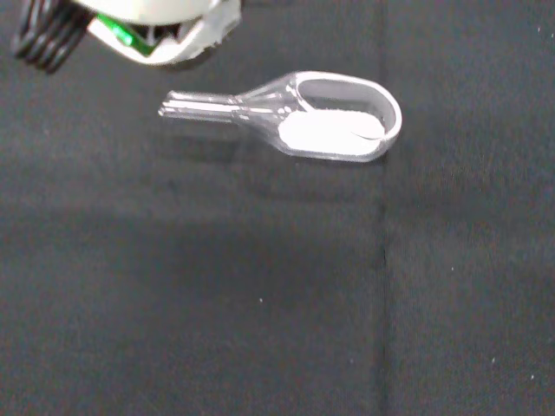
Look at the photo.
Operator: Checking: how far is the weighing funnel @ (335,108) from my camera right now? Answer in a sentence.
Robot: I'd say 23.6 centimeters.
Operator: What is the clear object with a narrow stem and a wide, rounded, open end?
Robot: It looks like a glass weighing funnel.
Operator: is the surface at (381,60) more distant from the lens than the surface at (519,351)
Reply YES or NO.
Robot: YES
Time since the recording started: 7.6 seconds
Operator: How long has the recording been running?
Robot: 7.6 seconds
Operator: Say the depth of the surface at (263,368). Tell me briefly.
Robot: Looks like 18.2 centimeters.
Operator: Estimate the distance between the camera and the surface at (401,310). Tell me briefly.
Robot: Around 19.0 centimeters.
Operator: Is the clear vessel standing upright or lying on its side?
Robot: Lying on its side
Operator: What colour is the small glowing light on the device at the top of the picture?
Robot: Green
